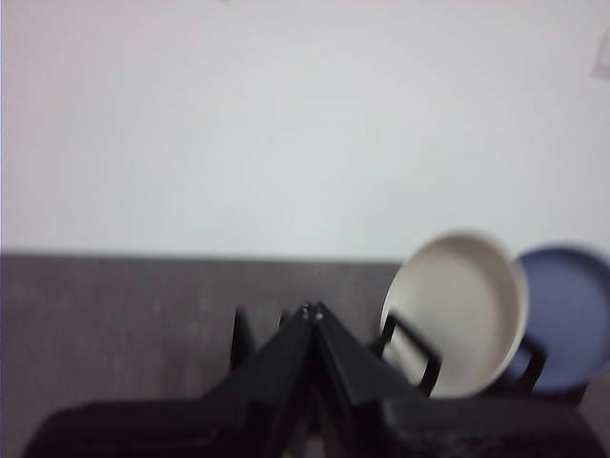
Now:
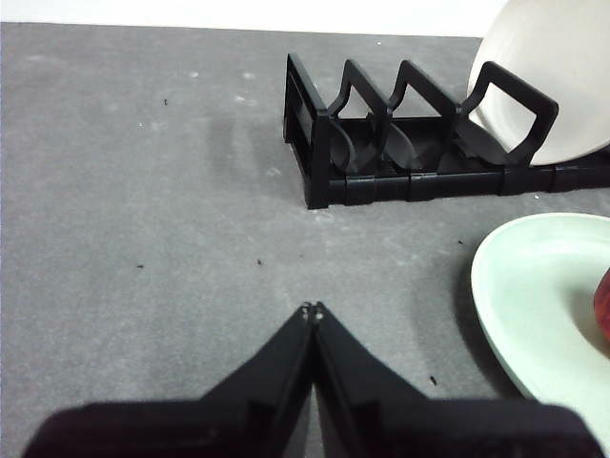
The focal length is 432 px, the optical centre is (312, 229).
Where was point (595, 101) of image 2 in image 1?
[468, 352]
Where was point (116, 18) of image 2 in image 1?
[92, 249]
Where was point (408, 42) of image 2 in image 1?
[340, 270]
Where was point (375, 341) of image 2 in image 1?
out of view
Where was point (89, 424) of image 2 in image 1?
on the gripper
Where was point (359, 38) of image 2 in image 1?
[299, 265]
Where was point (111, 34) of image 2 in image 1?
[86, 265]
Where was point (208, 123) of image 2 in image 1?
[164, 359]
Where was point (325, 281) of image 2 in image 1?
out of view
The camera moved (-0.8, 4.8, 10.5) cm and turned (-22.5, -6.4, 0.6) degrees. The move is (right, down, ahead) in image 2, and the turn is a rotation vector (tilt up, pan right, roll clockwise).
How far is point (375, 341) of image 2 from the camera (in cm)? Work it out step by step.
Match in image 1: out of view, so can't triangulate
Depth by eye: about 23.9 cm
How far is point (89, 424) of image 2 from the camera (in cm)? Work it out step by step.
Match in image 1: it moves with the camera, so can't triangulate
Depth by eye: about 5.4 cm
